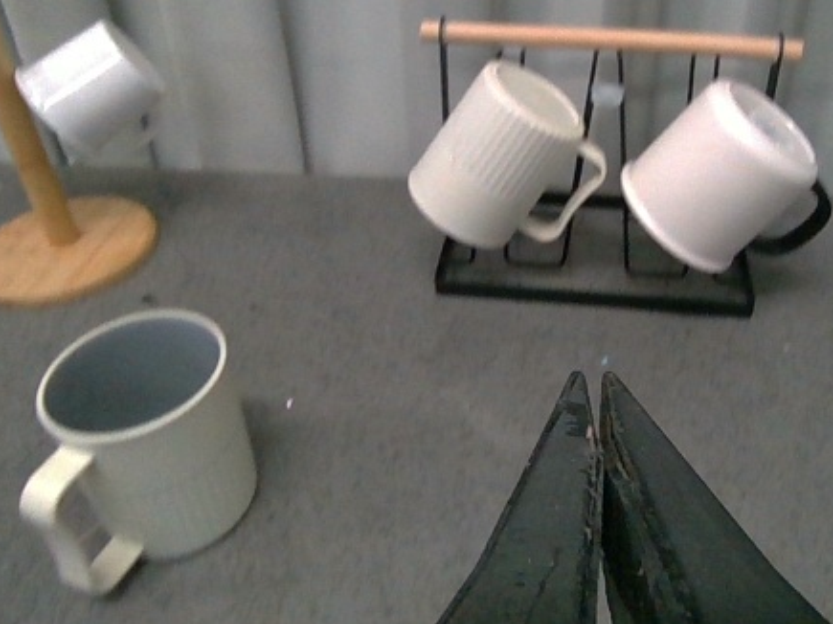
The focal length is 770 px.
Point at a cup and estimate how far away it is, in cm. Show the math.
Pixel: (136, 402)
Endpoints: (82, 338), (182, 553)
Size in the image = sqrt((182 - 82)**2 + (553 - 338)**2) = 237 px
Actual size ~ 11.5 cm
Depth = focal length * actual size / size in the image = 770 * 11.5 / 237 = 37.4 cm
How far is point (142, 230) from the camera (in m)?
0.599
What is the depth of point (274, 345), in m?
0.505
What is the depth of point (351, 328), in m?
0.520
